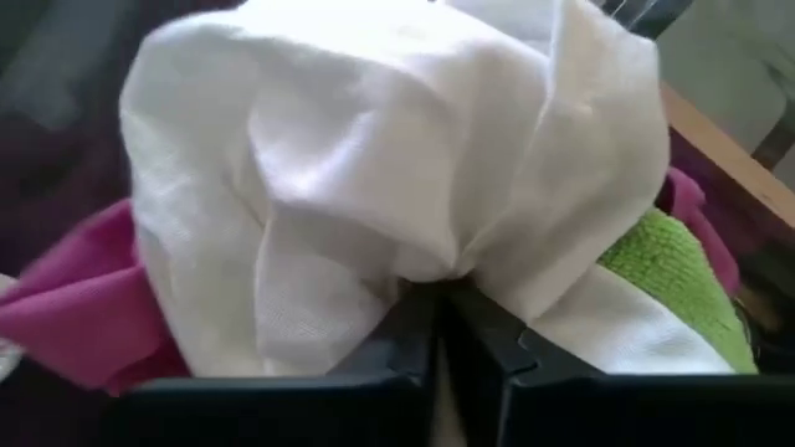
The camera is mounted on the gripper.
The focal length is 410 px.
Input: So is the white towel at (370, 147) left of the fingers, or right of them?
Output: left
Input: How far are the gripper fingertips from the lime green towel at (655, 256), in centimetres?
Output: 5.5 cm
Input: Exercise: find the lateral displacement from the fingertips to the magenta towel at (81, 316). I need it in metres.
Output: left 0.091 m
